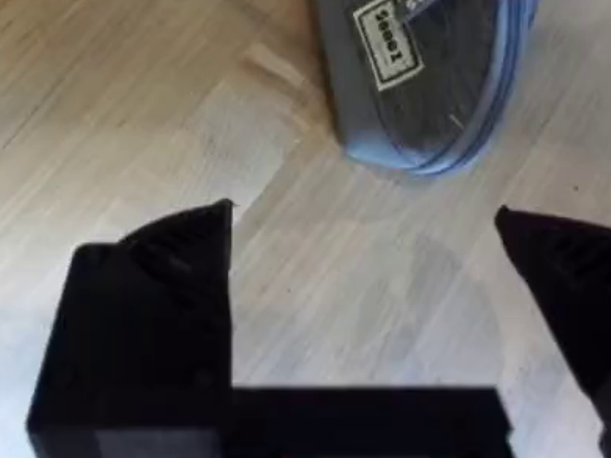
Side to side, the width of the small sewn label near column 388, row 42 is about 1.8 centimetres.
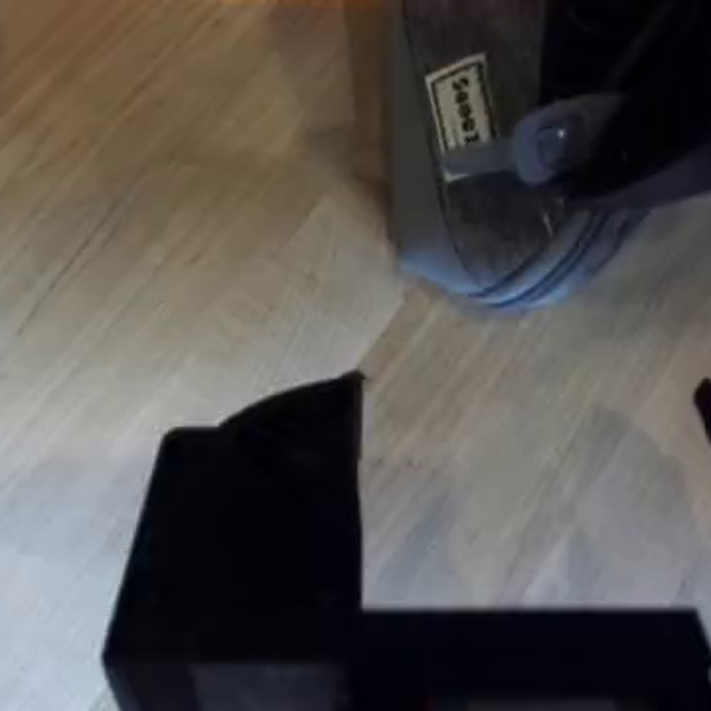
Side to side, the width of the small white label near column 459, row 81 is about 1.8 centimetres.
